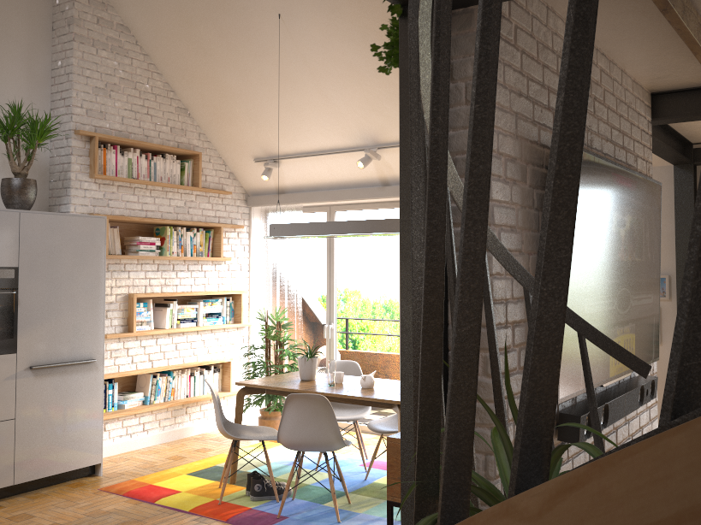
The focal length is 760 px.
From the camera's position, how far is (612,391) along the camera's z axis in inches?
120

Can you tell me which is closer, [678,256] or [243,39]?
[678,256]

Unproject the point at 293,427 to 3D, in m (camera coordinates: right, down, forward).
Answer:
(-0.36, 1.04, 4.79)

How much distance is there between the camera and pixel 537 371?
912 millimetres

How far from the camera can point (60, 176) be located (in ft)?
20.4

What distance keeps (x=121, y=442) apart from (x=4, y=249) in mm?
2216

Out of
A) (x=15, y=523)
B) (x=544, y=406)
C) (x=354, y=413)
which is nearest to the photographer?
(x=544, y=406)

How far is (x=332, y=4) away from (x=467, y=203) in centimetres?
498

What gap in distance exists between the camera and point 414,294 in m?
1.48

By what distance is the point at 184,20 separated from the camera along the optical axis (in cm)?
633

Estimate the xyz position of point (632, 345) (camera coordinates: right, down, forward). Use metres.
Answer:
(1.17, 0.34, 3.21)

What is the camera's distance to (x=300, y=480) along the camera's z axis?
5.71 meters

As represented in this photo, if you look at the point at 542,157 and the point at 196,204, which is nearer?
the point at 542,157

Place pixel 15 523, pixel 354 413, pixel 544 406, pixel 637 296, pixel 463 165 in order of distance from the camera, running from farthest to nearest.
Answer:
pixel 354 413
pixel 15 523
pixel 637 296
pixel 463 165
pixel 544 406

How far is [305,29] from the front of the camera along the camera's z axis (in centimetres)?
595

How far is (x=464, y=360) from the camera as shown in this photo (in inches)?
43.3

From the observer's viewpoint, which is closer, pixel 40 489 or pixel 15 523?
pixel 15 523

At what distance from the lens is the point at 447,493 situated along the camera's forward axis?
1131 mm

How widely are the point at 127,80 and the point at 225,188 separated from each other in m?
1.54

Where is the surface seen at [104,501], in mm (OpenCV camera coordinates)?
(-1679, 1633, 5191)

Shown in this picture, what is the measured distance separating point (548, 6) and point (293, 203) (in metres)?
5.24

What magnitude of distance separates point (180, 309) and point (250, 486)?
7.91 feet

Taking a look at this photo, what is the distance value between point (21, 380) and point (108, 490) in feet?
3.28
